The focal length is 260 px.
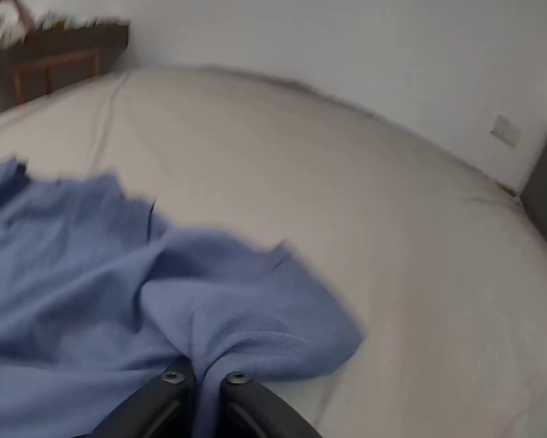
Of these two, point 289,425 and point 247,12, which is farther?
point 247,12

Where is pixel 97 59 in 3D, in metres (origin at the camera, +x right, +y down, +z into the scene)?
(-0.729, -0.748, 0.863)

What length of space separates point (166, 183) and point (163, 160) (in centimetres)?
6.8

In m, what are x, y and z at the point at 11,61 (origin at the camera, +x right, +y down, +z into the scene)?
(-1.011, -0.717, 0.583)

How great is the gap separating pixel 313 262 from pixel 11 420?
0.29 meters

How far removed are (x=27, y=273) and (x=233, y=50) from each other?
51.03 inches

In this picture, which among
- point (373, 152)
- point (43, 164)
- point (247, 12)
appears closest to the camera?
point (43, 164)

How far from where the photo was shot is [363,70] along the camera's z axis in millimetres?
1041

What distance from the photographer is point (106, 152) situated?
35.8 cm

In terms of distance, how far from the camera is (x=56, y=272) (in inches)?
5.78

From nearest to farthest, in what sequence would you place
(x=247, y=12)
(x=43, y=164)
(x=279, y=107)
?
(x=43, y=164) < (x=279, y=107) < (x=247, y=12)

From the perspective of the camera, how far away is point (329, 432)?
15.5cm

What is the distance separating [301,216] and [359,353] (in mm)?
184

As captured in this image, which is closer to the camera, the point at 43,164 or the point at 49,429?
the point at 49,429

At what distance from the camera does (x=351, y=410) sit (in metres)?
0.17

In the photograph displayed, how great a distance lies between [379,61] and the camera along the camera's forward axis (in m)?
1.00

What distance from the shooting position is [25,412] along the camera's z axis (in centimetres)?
7.2

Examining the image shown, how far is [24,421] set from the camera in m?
0.07

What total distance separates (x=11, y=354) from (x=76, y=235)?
11.9cm

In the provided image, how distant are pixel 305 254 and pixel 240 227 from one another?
0.257 feet

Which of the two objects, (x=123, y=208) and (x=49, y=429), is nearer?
(x=49, y=429)

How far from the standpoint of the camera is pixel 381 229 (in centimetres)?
37.6

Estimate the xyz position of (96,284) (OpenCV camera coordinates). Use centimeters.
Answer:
(-11.5, 4.2, 14.2)
